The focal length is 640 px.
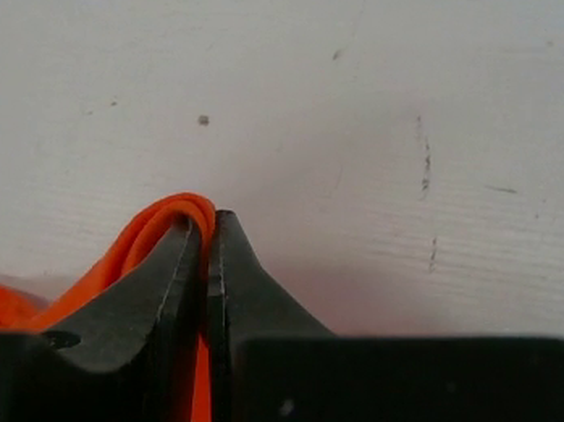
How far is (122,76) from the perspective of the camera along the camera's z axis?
336 mm

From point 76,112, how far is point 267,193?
0.404 feet

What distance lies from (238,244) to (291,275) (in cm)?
17.5

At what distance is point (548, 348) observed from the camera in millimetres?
35

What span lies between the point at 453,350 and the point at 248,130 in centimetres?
28.0

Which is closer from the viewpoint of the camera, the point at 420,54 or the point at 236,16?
the point at 420,54

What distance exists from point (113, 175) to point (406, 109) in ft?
0.503

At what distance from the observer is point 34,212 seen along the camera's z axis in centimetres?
34.3

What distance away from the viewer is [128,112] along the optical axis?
332 mm

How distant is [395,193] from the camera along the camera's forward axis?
284mm

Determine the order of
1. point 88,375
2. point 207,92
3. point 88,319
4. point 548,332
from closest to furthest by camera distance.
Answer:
point 88,375 < point 88,319 < point 548,332 < point 207,92

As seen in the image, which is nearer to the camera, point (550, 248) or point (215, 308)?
point (215, 308)

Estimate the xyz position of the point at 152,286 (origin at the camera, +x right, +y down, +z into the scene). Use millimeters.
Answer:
(-20, 11, 97)

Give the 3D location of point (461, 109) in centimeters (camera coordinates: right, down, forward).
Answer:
(7.8, -4.5, 27.9)

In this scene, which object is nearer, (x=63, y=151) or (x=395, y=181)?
(x=395, y=181)

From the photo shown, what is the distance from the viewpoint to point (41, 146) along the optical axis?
347 mm

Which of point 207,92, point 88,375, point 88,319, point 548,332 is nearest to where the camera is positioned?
point 88,375

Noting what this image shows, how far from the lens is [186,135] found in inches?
12.57

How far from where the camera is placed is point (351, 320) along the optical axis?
0.930 feet

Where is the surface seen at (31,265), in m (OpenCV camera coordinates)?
(-0.136, 0.030, 0.338)

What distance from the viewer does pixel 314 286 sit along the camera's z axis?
0.952 ft

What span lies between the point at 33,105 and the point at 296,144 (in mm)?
161

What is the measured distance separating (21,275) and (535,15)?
286mm
